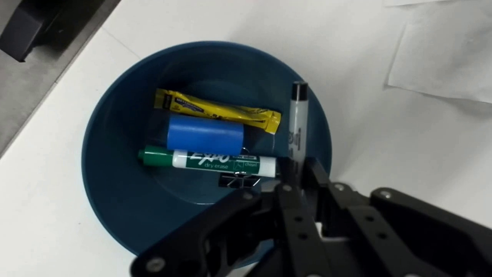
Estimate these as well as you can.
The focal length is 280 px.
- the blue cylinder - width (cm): 2.8
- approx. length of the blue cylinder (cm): 6.0
